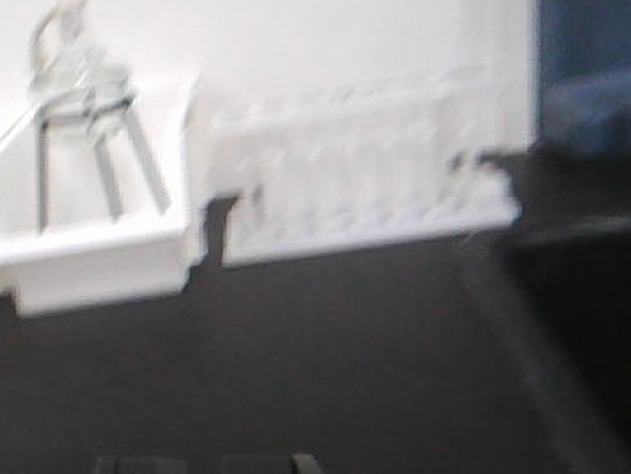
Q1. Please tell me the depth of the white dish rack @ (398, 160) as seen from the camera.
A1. 65.4 centimeters

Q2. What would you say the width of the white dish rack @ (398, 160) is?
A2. 12.9 centimeters

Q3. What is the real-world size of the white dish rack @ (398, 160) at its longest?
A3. 23.7 centimeters

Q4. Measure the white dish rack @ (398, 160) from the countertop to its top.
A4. 9.7 centimeters

